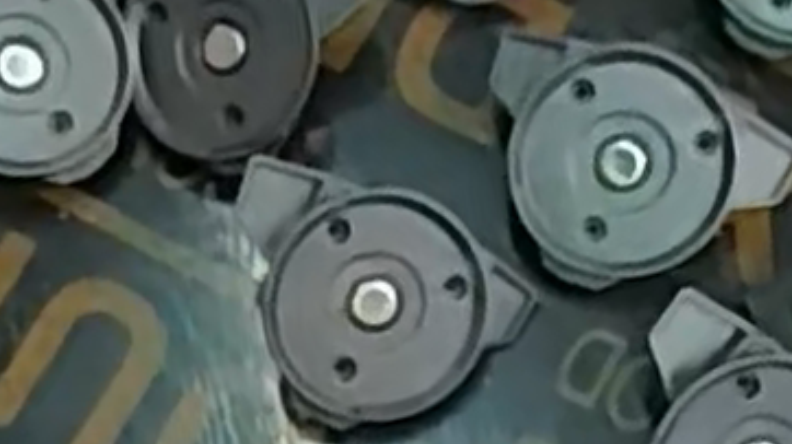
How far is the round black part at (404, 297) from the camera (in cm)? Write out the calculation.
Opposite edges: (258, 297), (536, 297)
Physical size: about 5.3 cm
Size in the image = 536 - 258 = 278 px
Focal length: about 1640 px
Distance from the camera = focal length * physical size / size in the image = 1640 * 5.3 / 278 = 31.3 cm
